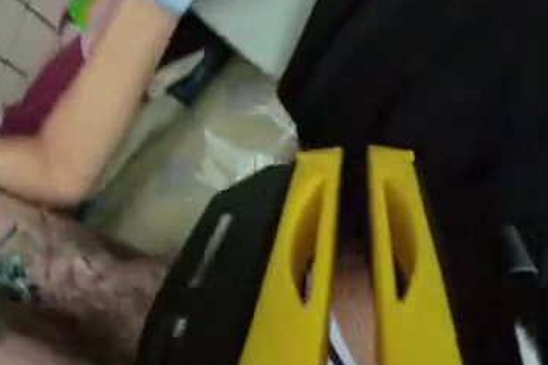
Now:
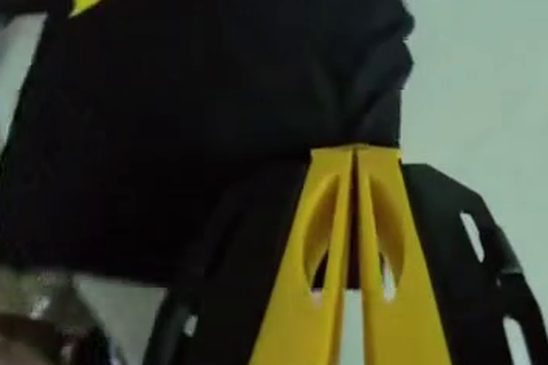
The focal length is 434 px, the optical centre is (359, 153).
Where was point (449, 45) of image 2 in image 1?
out of view
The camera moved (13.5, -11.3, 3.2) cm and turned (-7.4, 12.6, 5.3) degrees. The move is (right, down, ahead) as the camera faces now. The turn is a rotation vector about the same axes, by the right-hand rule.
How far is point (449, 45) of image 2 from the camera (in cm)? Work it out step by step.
Same point in image 1: out of view, so can't triangulate
Depth ≈ 21.1 cm
